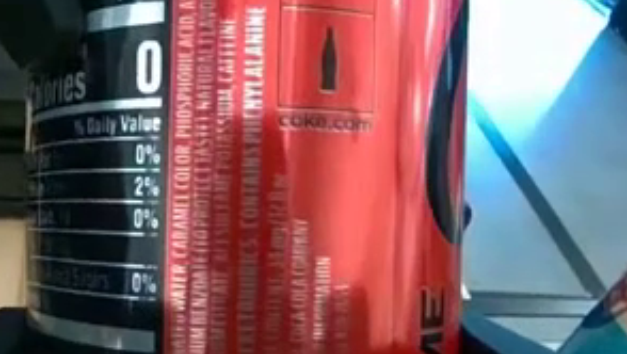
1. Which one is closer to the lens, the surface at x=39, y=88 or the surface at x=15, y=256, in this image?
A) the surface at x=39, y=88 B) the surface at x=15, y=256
A
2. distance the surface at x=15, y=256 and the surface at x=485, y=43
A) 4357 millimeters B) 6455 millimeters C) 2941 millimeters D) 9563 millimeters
C
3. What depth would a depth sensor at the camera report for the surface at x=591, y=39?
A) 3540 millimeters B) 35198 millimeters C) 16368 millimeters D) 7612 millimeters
A
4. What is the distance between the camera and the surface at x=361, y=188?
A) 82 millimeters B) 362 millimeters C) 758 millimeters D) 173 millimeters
A
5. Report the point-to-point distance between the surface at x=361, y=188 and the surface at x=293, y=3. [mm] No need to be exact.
22 millimeters
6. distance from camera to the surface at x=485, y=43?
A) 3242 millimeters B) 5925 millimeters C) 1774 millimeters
A
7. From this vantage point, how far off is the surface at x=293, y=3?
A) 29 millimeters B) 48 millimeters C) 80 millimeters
C
